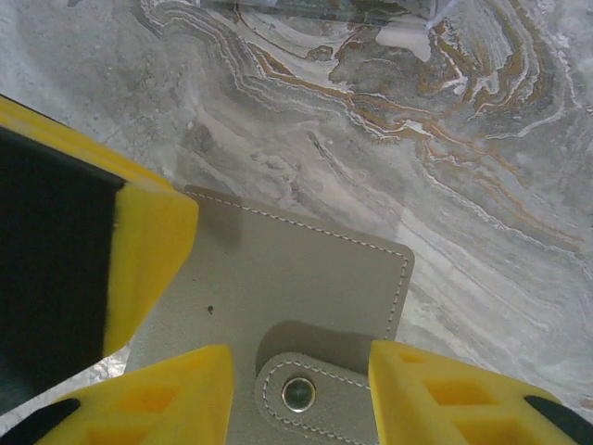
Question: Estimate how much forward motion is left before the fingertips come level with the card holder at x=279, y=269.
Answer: The card holder at x=279, y=269 is 1.5 in ahead.

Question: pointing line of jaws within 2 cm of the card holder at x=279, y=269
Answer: yes

